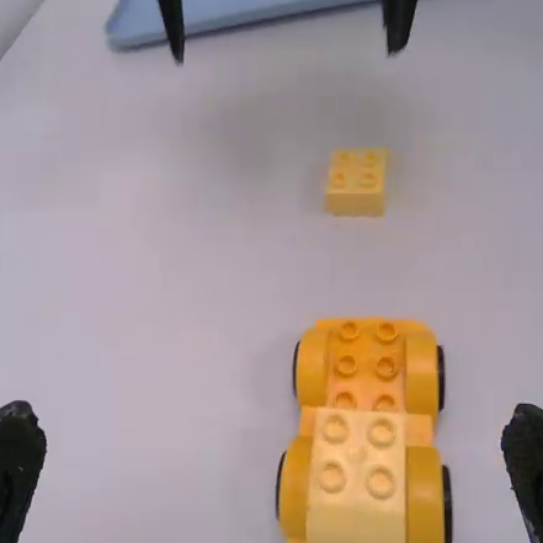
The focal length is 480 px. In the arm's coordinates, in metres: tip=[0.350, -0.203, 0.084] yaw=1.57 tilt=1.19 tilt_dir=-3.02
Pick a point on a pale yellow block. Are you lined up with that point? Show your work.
Pale yellow block: pixel (356, 498)
Where the gripper would land, going straight down: (344, 520)
Gap right in the picture ≈ 0.004 m
Gap up in the picture ≈ 0.007 m
Picture right, in the arm's axes = (cos(yaw), sin(yaw)) = (cos(1.57), sin(1.57)) = (0.001, 1.000)
Picture up, in the arm's axes = (-sin(yaw), cos(yaw)) = (-1.000, 0.001)
Move = gap right × picture right + gap up × picture up = 0.004 × (0.001, 1.000) + 0.007 × (-1.000, 0.001) = (-0.007, 0.004) m
Goal = tip + move = (0.350, -0.203) + (-0.007, 0.004) = (0.343, -0.199) m
Length of the move = √((-0.007)² + 0.004²) = 0.008 m
Lined up (within 0.02 m)? 0.008 < 0.02, so yes
